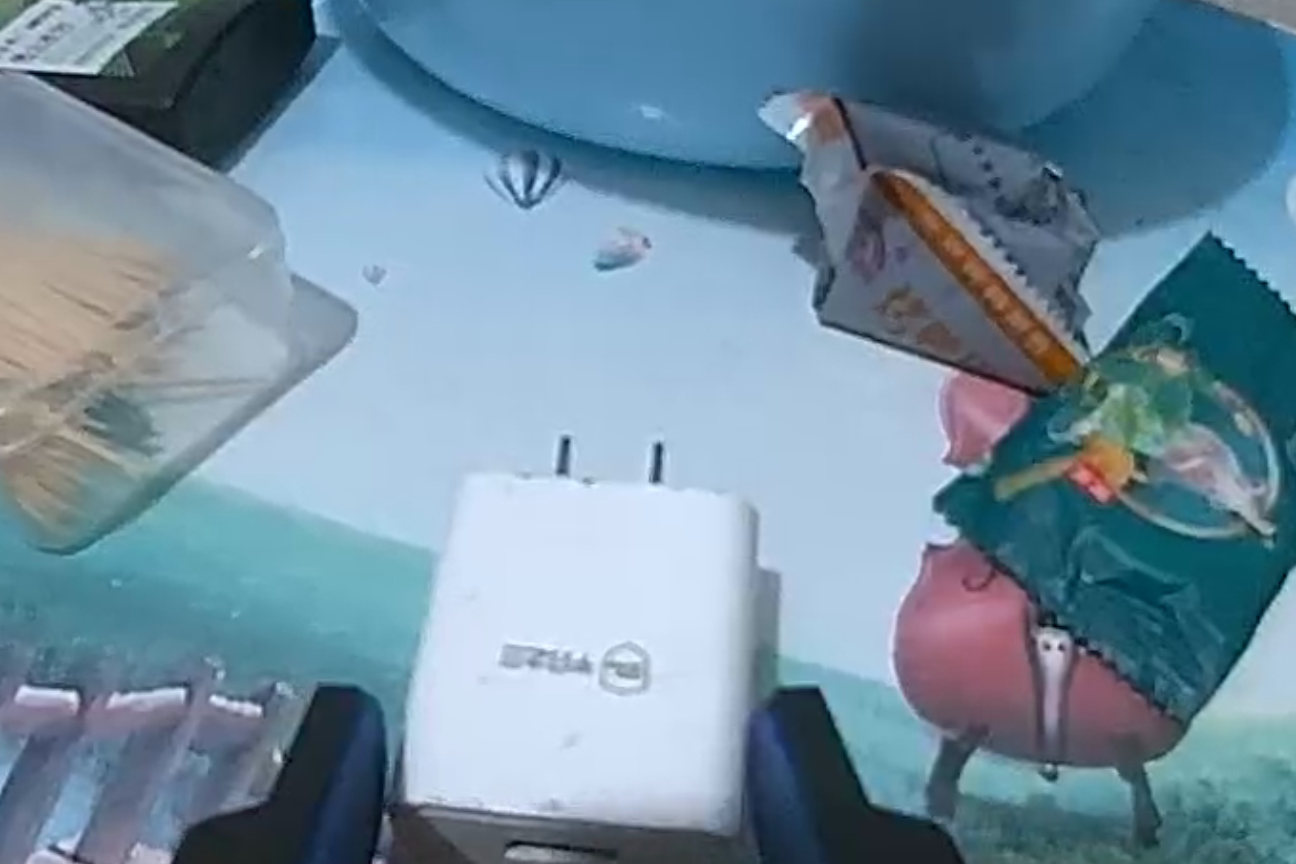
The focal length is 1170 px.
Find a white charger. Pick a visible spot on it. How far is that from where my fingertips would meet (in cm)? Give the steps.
Where the fingertips would meet: at (578, 733), depth ≈ 12.9 cm
White charger: at (577, 729), depth ≈ 12.0 cm
Forward = object depth − fingertip depth = 12.0 − 12.9 = -0.9 cm
Right of the fingertips ≈ 0.0 cm
Down from the fingertips ≈ -0.3 cm
Total distance = √(forward² + right² + down²) = √((-0.9)² + 0.0² + (-0.3)²) = 0.9 cm
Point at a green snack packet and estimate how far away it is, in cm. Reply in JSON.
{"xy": [1149, 496], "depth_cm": 15.9}
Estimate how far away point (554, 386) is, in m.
0.190
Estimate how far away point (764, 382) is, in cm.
19.0
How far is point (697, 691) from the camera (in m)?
0.122
